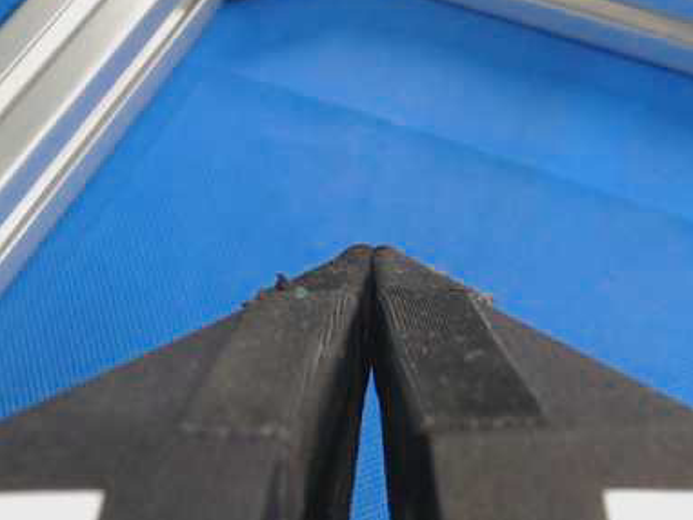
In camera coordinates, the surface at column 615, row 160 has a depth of 11.4 inches.
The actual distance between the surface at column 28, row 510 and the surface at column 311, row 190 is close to 8.4 inches.
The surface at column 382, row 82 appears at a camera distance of 12.0 inches.
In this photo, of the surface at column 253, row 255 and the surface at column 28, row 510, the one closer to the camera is the surface at column 28, row 510.
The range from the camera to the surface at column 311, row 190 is 11.1 inches.
